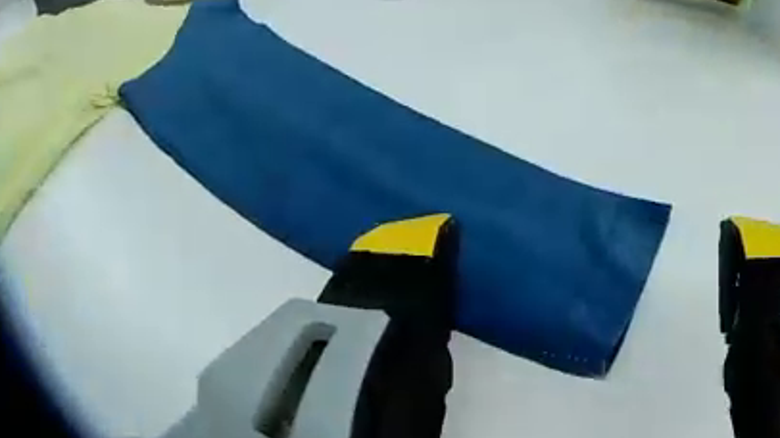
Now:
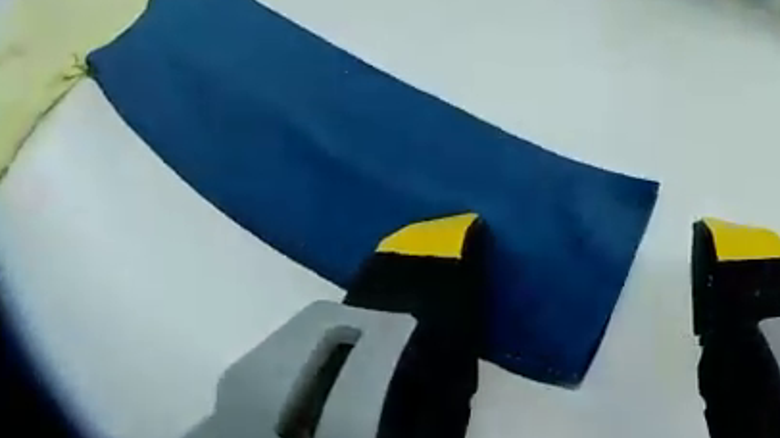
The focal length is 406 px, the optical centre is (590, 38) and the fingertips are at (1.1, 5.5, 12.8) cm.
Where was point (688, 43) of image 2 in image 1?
[694, 77]
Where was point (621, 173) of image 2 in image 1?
[637, 198]
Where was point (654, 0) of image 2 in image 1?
[660, 36]
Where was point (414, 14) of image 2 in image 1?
[436, 54]
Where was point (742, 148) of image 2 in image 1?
[745, 172]
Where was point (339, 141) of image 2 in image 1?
[377, 169]
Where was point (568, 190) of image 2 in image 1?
[588, 212]
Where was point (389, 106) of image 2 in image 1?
[421, 140]
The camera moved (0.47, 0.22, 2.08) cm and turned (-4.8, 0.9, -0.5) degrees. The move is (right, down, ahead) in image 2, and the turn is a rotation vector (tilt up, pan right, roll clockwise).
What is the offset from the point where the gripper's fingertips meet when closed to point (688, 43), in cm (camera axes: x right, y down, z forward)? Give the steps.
In image 1: (694, 77)
Lens distortion: small
Corrected for the turn = (694, 77) rotated by (4.8, -0.9, 0.5) degrees = (687, 44)
Shift in x = 687 − 688 = -1 px, too small to triangulate
Depth ≈ 30.2 cm
Right of the camera ≈ 7.5 cm
Down from the camera ≈ 0.4 cm
Offset = (right, down, depth) − fingertips = (7.5, 0.4, 30.2) − (1.1, 5.5, 12.8) = (6.4, -5.1, 17.4) cm
Would the fingertips close on that exact spot? no
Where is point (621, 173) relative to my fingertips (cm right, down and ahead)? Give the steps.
In image 1: (637, 198)
Lens distortion: too large to triangulate
Depth ≈ 15.6 cm
Right of the camera ≈ 1.3 cm
Down from the camera ≈ 5.4 cm
Offset = (right, down, depth) − fingertips = (1.3, 5.4, 15.6) − (1.1, 5.5, 12.8) = (0.2, -0.1, 2.8) cm
Would the fingertips close on that exact spot? no
